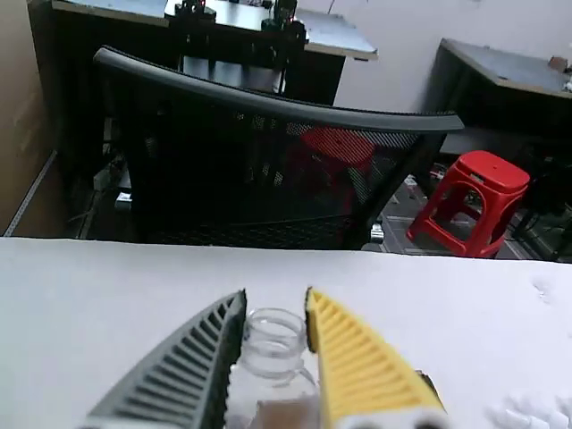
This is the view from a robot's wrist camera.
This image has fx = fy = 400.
Seen from the camera, the red stool at column 473, row 192 lies at a depth of 193.3 cm.
Along the camera's viewing axis, pixel column 95, row 271 is 47.9 cm out.
The distance between the lens and pixel column 304, row 267 is 55.0 cm.
